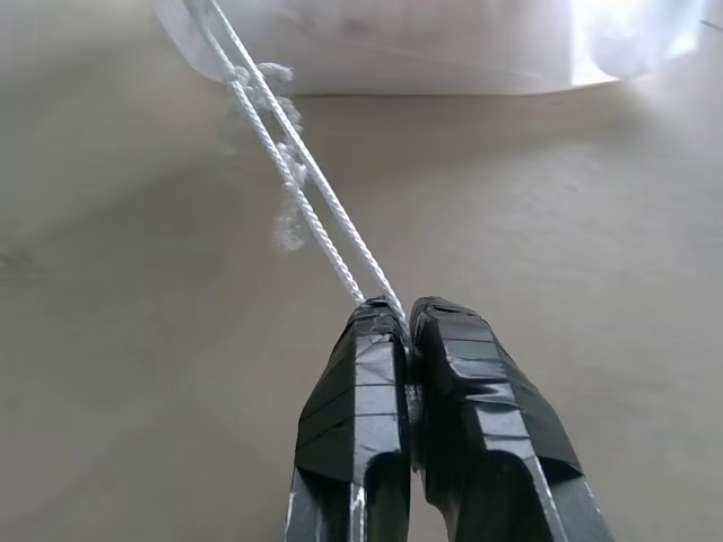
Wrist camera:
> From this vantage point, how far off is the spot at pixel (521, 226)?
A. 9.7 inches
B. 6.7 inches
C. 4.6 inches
B
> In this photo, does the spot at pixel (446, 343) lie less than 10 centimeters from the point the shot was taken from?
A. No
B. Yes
B
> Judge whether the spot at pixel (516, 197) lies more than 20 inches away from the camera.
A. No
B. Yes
A
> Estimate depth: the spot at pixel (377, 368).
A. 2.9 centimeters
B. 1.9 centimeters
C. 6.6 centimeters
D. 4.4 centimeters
C
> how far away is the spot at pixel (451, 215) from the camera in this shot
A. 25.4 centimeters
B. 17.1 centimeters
B
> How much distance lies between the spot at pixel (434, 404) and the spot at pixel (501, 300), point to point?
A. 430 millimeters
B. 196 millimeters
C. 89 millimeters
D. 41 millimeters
C
